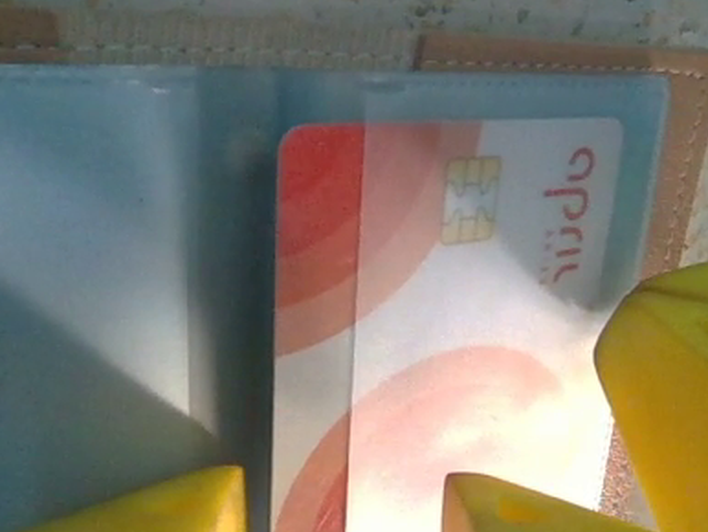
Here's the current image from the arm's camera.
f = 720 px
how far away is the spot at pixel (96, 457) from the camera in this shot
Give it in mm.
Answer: Approx. 79 mm.
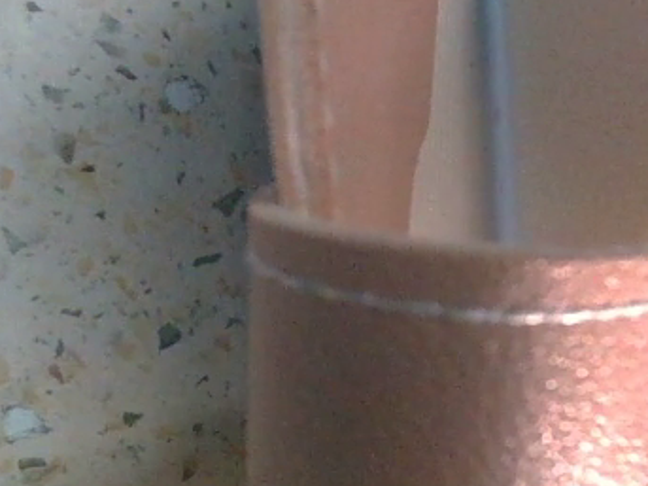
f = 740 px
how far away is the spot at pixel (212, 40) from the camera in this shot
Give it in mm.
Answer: Approx. 90 mm.
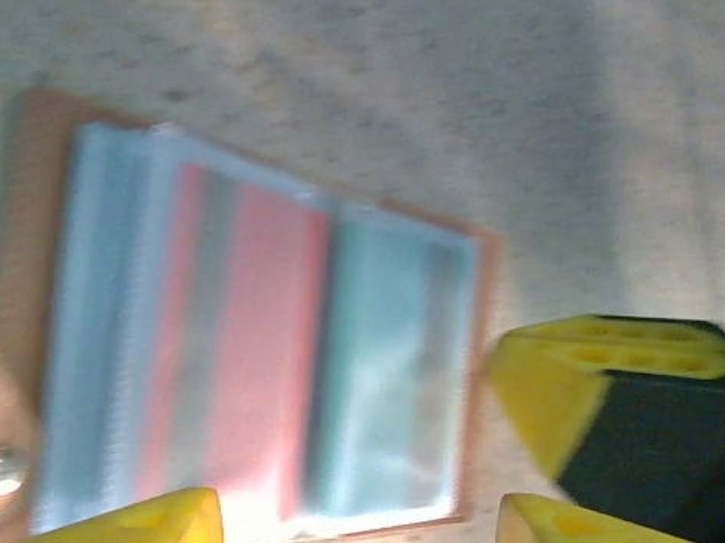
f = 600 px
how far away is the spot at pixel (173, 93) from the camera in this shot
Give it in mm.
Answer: Approx. 152 mm.
